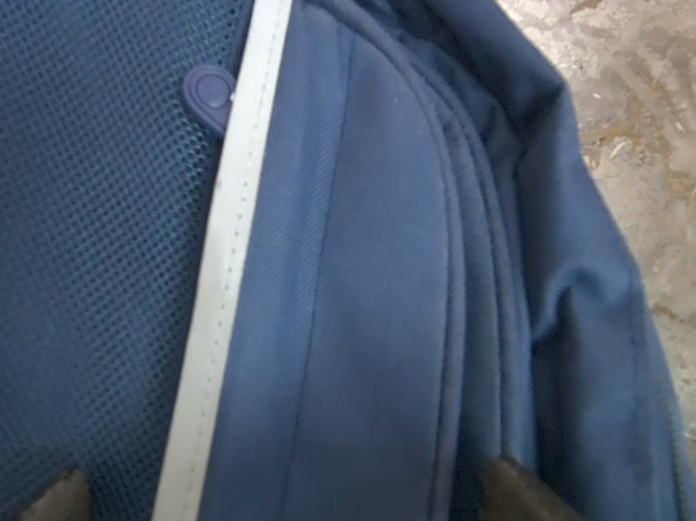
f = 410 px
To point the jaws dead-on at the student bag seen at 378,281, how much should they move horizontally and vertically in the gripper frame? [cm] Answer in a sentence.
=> Aligning the claw with the student bag seen at 378,281 in the gripper frame takes 2.4 centimeters right and 3.3 centimeters up.
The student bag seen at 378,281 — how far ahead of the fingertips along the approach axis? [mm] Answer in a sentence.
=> Ignoring sideways offset, the student bag seen at 378,281 is ahead of the fingertips along the approach axis by 27 millimeters.
